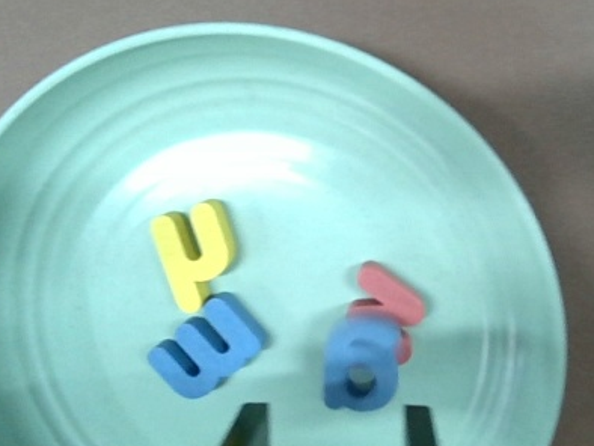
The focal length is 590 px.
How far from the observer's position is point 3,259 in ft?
0.677

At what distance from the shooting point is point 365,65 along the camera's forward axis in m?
0.161

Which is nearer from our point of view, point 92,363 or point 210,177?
point 210,177

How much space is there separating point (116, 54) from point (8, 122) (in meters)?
0.039

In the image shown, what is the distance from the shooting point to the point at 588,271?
0.601 feet

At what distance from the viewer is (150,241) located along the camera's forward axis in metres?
0.206

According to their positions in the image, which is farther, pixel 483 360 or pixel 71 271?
pixel 71 271

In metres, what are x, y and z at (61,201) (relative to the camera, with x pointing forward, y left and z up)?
(0.205, 0.077, 0.007)

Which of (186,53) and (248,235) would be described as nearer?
(186,53)

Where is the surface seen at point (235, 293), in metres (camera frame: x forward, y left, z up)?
(0.203, 0.020, -0.024)

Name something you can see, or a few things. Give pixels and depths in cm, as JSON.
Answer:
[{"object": "green plate", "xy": [52, 168], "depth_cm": 19.9}]

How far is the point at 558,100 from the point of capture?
17.6 cm

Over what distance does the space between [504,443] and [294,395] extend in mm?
73

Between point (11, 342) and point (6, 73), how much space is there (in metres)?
0.092

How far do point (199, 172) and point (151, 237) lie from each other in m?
0.029

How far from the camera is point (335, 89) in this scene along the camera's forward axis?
0.573 ft

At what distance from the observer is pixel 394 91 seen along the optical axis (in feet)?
0.537

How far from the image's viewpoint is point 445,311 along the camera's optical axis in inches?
7.38
